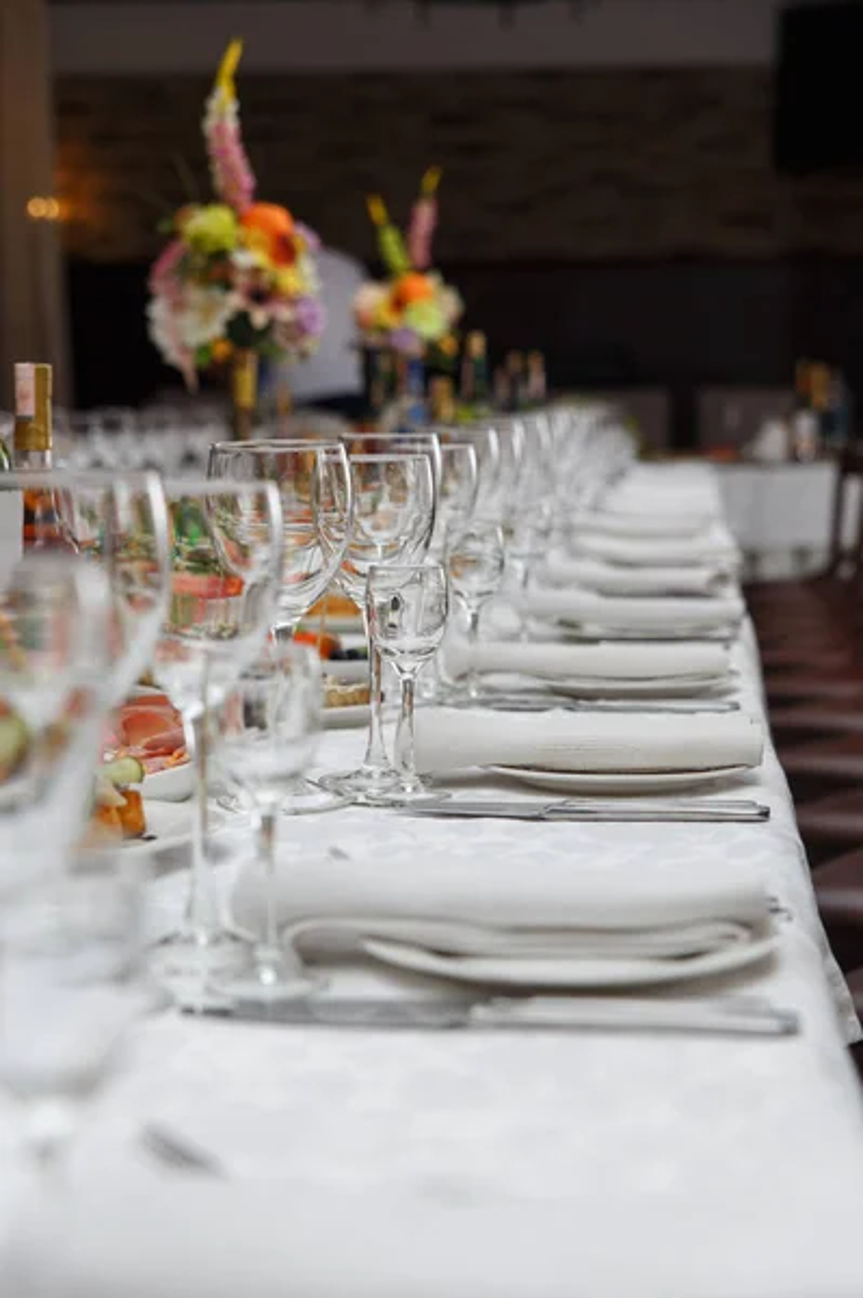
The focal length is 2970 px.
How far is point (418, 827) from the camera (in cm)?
143.8
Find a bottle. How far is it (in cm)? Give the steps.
Pixel: (37, 457)
Edges: (27, 362), (46, 548)
Size in pixels = √((46 − 27)² + (548 − 362)²) = 187 px
Physical size ≈ 10.9 cm
Depth = focal length × physical size / size in pixels = 2970 × 10.9 / 187 = 173.1 cm
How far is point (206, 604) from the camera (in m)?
1.29
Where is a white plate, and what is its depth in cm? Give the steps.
Pixel: (572, 970)
Edges: (373, 957), (771, 952)
Size in pixels = √((771 − 373)² + (957 − 952)²) = 398 px
Physical size ≈ 15.6 cm
Depth = focal length × physical size / size in pixels = 2970 × 15.6 / 398 = 116.4 cm
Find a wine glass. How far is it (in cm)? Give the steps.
Pixel: (210, 669)
Edges: (189, 994), (228, 483)
Size in pixels = √((228 − 189)² + (994 − 483)²) = 512 px
Physical size ≈ 22.0 cm
Depth = focal length × physical size / size in pixels = 2970 × 22.0 / 512 = 127.6 cm
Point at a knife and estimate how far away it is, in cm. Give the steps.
Pixel: (526, 1013)
Edges: (206, 1013), (799, 1017)
Size in pixels = √((799 − 206)² + (1017 − 1013)²) = 593 px
Physical size ≈ 22.8 cm
Depth = focal length × physical size / size in pixels = 2970 × 22.8 / 593 = 114.2 cm
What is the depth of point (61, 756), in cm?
102.8
